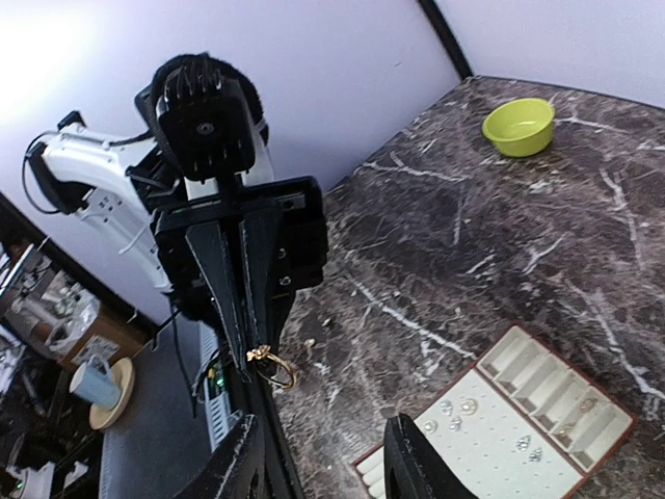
how far till the fingertips are even with the tiny silvery stud at (x=447, y=405)
(in centimeters)
Around 13.9 centimetres to go.
Tell me the sideways offset of the tiny silvery stud at (x=447, y=405) relative to the end effector. (in centimeters)
Should be 11.2 centimetres right.
